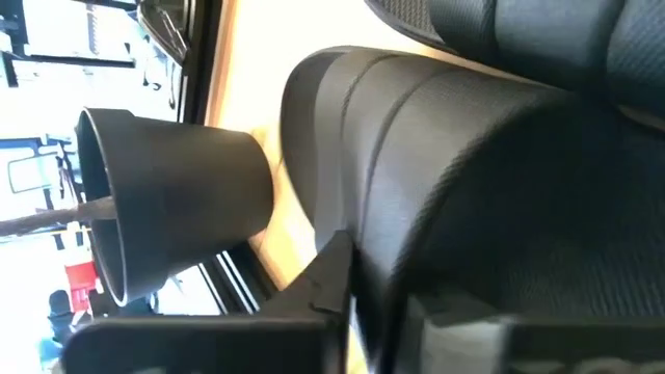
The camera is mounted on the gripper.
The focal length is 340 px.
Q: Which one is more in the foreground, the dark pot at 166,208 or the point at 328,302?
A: The point at 328,302 is closer.
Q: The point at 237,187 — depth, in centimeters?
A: Close to 19.3 centimeters.
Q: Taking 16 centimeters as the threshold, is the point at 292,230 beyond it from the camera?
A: Yes
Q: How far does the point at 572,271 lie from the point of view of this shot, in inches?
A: 3.8 inches from the camera.
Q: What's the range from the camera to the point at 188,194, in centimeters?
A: 16.7 centimeters, roughly.
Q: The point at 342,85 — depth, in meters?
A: About 0.113 meters from the camera.
